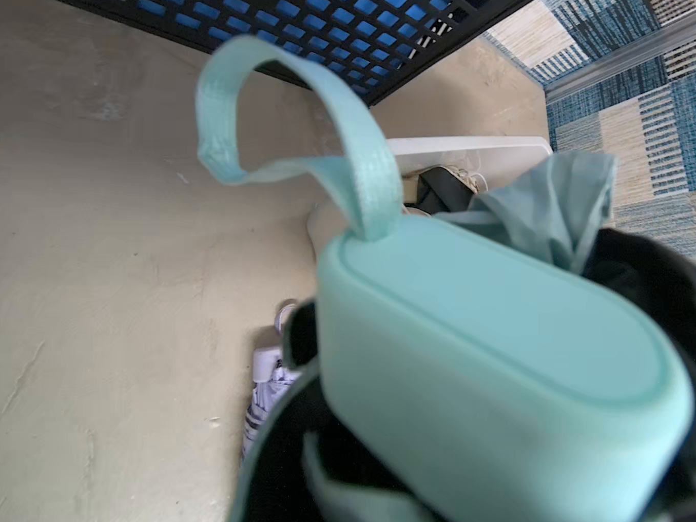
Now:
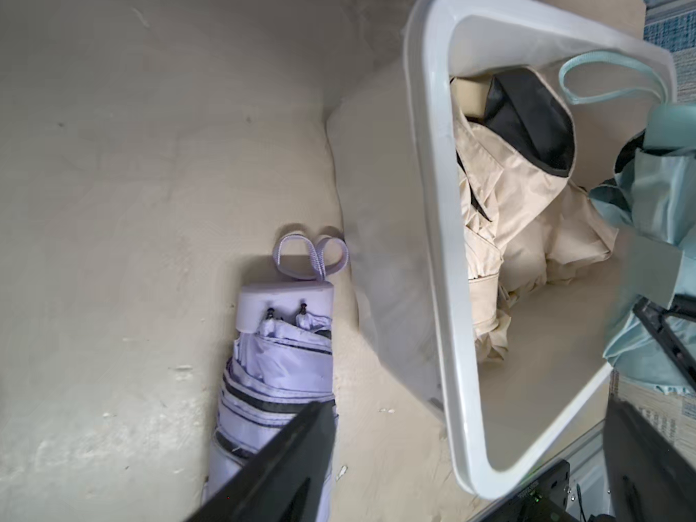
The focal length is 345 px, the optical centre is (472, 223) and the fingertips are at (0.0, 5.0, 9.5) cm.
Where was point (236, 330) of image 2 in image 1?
[253, 382]
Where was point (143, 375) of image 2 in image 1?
[188, 426]
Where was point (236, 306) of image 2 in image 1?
[252, 365]
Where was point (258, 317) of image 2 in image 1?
[271, 368]
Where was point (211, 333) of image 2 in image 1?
[234, 389]
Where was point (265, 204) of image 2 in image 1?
[267, 288]
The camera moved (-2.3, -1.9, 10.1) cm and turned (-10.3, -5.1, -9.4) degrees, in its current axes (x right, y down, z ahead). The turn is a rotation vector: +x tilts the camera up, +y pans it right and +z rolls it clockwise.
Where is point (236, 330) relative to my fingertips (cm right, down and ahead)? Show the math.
Match in image 1: (253, 382)
Lens distortion: small, but non-square pixels can throw off triangulation
Depth by eye ≈ 20.6 cm
Right of the camera ≈ -14.1 cm
Down from the camera ≈ 6.0 cm
Offset = (right, down, depth) - fingertips = (-14.1, 6.0, 20.6) - (0.0, 5.0, 9.5) = (-14.1, 1.0, 11.1) cm
Between the fingers? no
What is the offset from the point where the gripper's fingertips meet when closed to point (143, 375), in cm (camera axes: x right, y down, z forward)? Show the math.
Match in image 1: (188, 426)
Lens distortion: small
With the camera's turn undone = (188, 426) rotated by (10.3, 5.1, 9.4) degrees = (233, 301)
Disparity in x = 233 - 143 = 90 px
Pixels from centre = 233 - 472 = -239 px
Depth = (focal length * move right - pixels from centre * move ahead) / disparity = (345 * (-2.3) - (-239) * 10.1) / 90 = (-793.5 - (-2413.9)) / 90 = 1620.4 / 90 = 18.0 cm
Right of the camera ≈ -17.3 cm
Down from the camera ≈ 7.5 cm
Offset = (right, down, depth) - fingertips = (-17.3, 7.5, 18.0) - (0.0, 5.0, 9.5) = (-17.3, 2.5, 8.5) cm
Between the fingers? no
